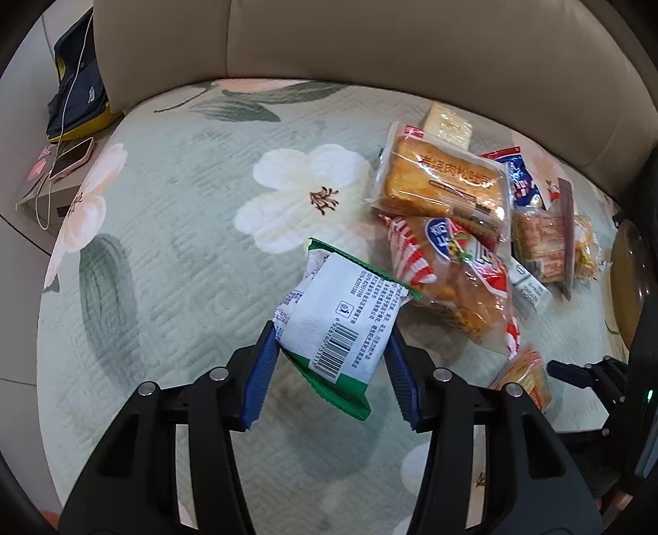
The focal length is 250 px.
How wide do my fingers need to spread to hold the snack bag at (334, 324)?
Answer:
I'd put it at 5.1 centimetres.
